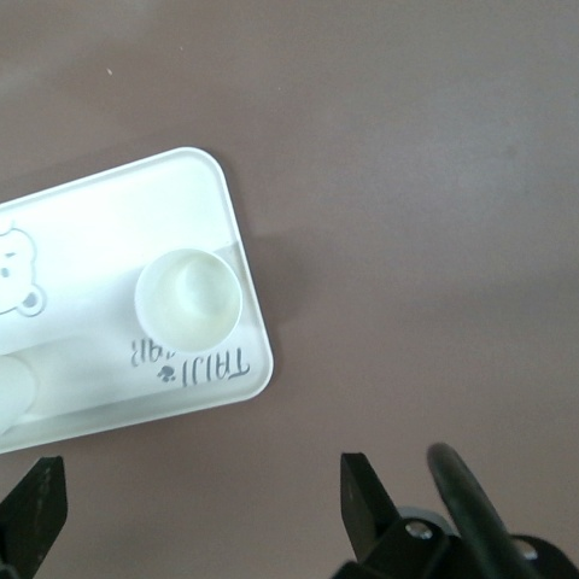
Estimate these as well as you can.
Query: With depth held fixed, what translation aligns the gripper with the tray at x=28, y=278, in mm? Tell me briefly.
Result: Roughly 175mm left and 41mm up.
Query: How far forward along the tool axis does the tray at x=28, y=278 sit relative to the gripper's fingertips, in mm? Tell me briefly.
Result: 271mm in the pointing direction.
